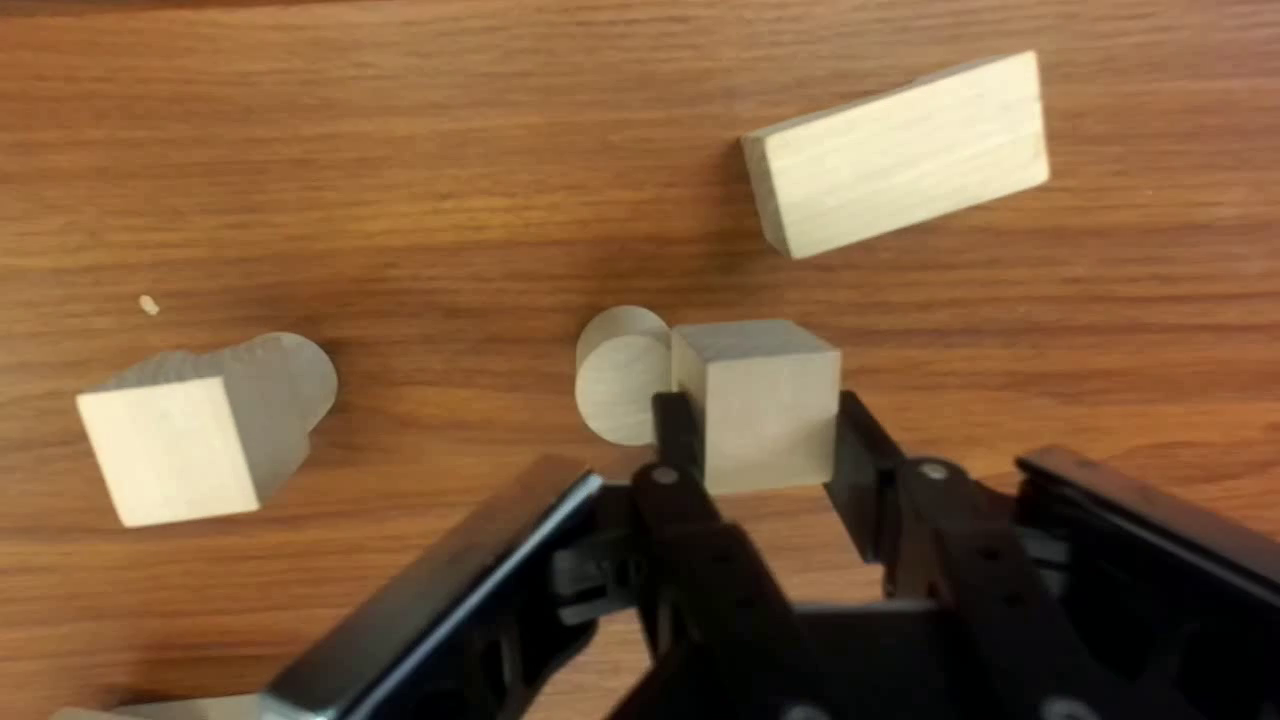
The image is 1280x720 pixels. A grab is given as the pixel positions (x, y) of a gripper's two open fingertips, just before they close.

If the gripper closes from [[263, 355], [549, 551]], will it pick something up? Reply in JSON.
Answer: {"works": false, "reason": "finger_hits_object"}

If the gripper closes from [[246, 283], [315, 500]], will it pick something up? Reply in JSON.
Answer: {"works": true}

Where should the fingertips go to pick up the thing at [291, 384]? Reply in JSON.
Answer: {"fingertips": [[227, 235], [282, 539]]}

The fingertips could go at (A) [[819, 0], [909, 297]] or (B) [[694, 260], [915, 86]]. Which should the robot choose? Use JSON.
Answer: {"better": "A", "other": "finger_hits_object"}

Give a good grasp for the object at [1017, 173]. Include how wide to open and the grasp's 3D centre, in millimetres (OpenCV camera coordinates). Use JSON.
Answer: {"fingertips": [[850, 48], [893, 254]], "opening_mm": 51, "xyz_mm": [57, -51, 182]}

